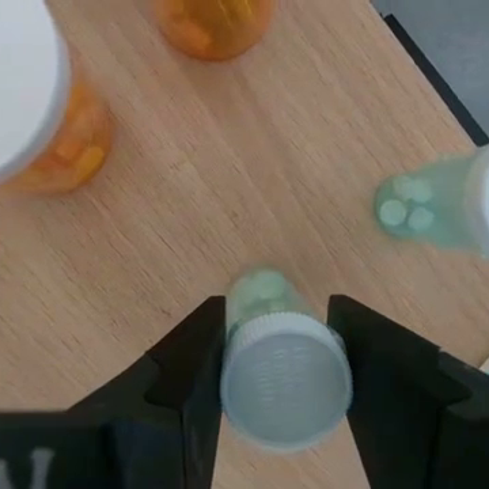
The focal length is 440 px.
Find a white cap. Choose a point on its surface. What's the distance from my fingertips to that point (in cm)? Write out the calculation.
Where the fingertips would meet: pixel (284, 316), depth ≈ 10.9 cm
White cap: pixel (287, 375), depth ≈ 8.4 cm
Ahead = object depth - fingertip depth = 8.4 - 10.9 = -2.5 cm
Right of the fingertips ≈ -0.2 cm
Down from the fingertips ≈ 0.7 cm
Distance = √(ahead² + right² + down²) = √((-2.5)² + (-0.2)² + 0.7²) = 2.6 cm
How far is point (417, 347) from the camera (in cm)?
7.5
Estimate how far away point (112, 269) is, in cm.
14.2
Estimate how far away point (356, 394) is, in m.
0.090
